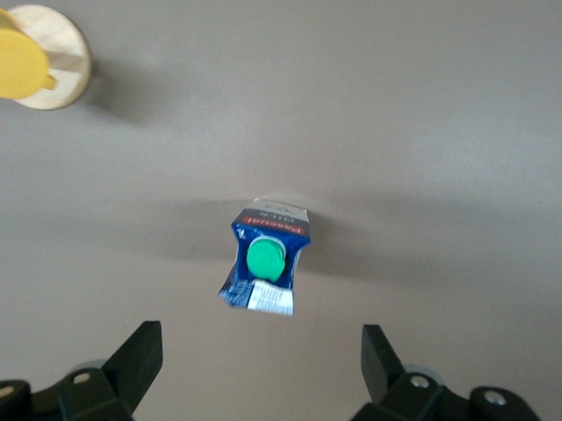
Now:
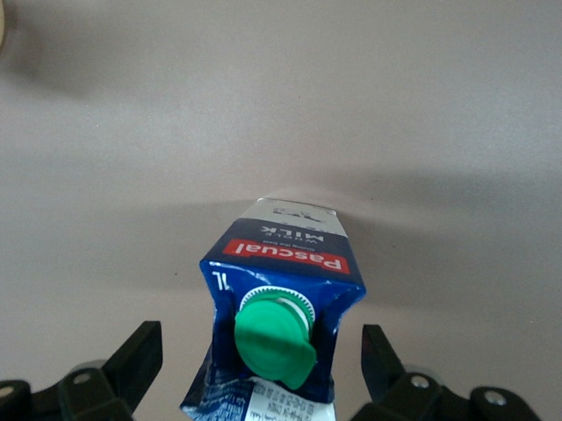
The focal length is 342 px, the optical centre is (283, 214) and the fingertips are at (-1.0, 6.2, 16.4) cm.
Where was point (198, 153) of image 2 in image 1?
[215, 166]
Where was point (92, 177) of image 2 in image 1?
[140, 178]
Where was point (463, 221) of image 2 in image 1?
[392, 221]
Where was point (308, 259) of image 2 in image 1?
[284, 227]
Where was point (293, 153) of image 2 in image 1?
[280, 170]
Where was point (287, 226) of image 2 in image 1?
[274, 213]
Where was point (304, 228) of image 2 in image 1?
[283, 215]
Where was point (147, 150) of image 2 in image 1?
[180, 162]
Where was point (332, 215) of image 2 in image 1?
[303, 211]
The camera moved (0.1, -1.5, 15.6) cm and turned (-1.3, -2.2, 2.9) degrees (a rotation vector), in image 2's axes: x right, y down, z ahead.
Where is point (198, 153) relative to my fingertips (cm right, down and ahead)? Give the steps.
Same point in image 1: (215, 166)
Lens distortion: small
With the camera's turn undone = (215, 166) rotated by (1.3, 2.2, -2.9) degrees = (226, 162)
Disparity in x = 226 - 198 = 28 px
Pixels from centre = 226 - 283 = -57 px
Depth = (focal length * move right - pixels from centre * move ahead) / disparity = (342 * 0.1 - (-57) * 15.6) / 28 = (34.2 - (-889.2)) / 28 = 923.4 / 28 = 33.0 cm
Right of the camera = (x - centre x) * depth / focal length = (198 - 283) * 33.0 / 342 = -8.2 cm
Down from the camera = (y - centre y) * depth / focal length = (153 - 214) * 33.0 / 342 = -5.9 cm
Offset = (right, down, depth) - fingertips = (-8.2, -5.9, 33.0) - (-1.0, 6.2, 16.4) = (-7.2, -12.1, 16.6) cm
Is that point where the fingertips would close? no
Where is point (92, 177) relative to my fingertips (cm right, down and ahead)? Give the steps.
Same point in image 1: (140, 178)
Lens distortion: small
With the camera's turn undone = (140, 178) rotated by (1.3, 2.2, -2.9) degrees = (153, 178)
Disparity in x = 153 - 92 = 61 px
Pixels from centre = 153 - 283 = -130 px
Depth = (focal length * move right - pixels from centre * move ahead) / disparity = (342 * 0.1 - (-130) * 15.6) / 61 = (34.2 - (-2028)) / 61 = 2062.2 / 61 = 33.8 cm
Right of the camera: about -19.1 cm
Down from the camera: about -3.7 cm
Offset = (right, down, depth) - fingertips = (-19.1, -3.7, 33.8) - (-1.0, 6.2, 16.4) = (-18.1, -9.9, 17.4) cm
Is that point where the fingertips would close? no
